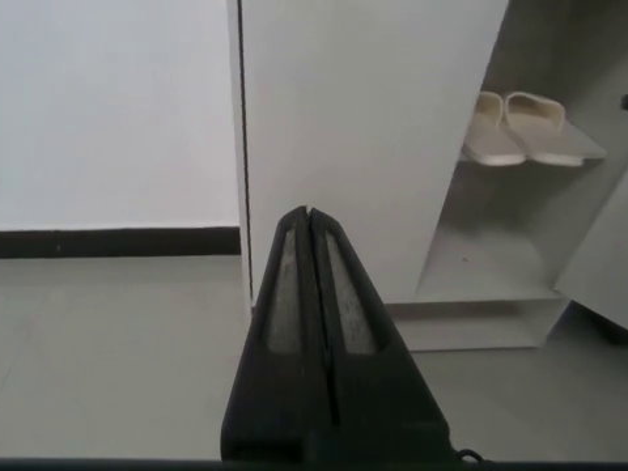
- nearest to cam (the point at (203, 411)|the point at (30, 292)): The point at (203, 411).
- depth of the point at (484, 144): 55.1 centimetres.
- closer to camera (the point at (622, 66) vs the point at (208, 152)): The point at (622, 66).
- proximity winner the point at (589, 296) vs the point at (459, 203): The point at (589, 296).
